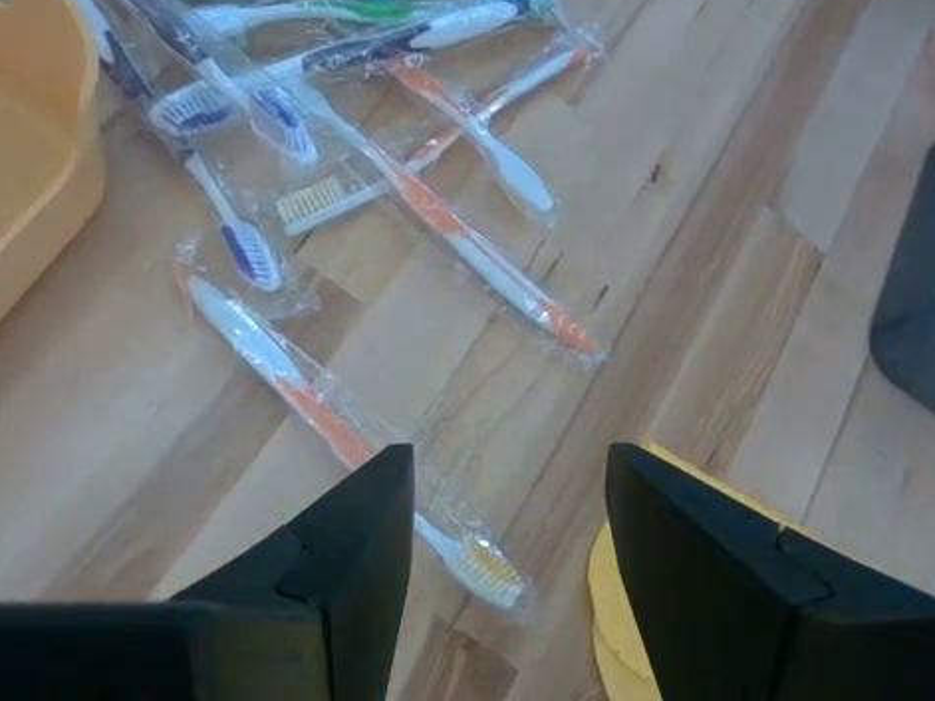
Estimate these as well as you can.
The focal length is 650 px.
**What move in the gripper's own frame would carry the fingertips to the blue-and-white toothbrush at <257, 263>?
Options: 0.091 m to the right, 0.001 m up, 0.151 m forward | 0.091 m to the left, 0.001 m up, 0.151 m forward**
0.091 m to the left, 0.001 m up, 0.151 m forward

